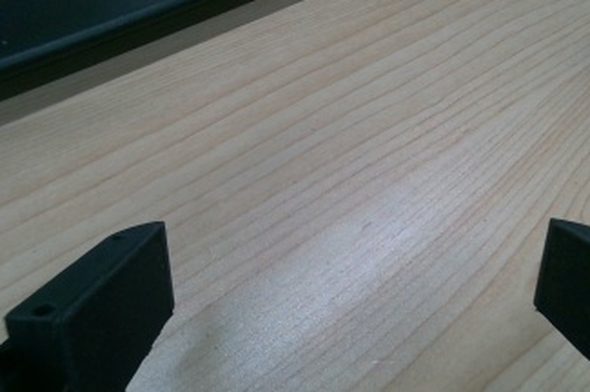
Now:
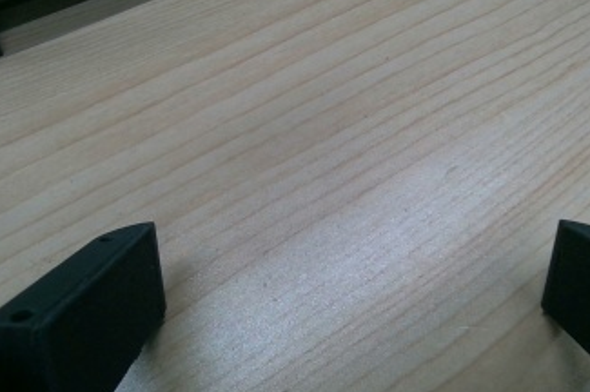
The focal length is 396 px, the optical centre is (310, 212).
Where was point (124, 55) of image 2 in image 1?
[82, 133]
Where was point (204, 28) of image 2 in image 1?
[155, 106]
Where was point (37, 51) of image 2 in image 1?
[1, 132]
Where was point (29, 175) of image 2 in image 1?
out of view
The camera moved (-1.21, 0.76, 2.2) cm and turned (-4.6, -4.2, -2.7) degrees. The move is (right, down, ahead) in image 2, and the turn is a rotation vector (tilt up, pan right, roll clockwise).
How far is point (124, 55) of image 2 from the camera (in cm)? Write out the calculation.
Match in image 1: (82, 133)
Lens distortion: small
Corrected for the turn = (82, 133) rotated by (4.6, 4.2, 2.7) degrees = (120, 93)
Disparity in y = 93 - 55 = 38 px
Pixels from centre = 93 - 212 = -119 px
Depth = (focal length · move down - pixels from centre · move ahead) / disparity = (396 · 0.76 - (-119) · 2.2) / 38 = (300.96 - (-261.8)) / 38 = 562.76 / 38 = 14.8 cm
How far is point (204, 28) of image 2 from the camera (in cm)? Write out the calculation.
Match in image 1: (155, 106)
Lens distortion: small
Corrected for the turn = (155, 106) rotated by (4.6, 4.2, 2.7) degrees = (190, 68)
Disparity in y = 68 - 28 = 40 px
Pixels from centre = 68 - 212 = -144 px
Depth = (focal length · move down - pixels from centre · move ahead) / disparity = (396 · 0.76 - (-144) · 2.2) / 40 = (300.96 - (-316.8)) / 40 = 617.76 / 40 = 15.4 cm
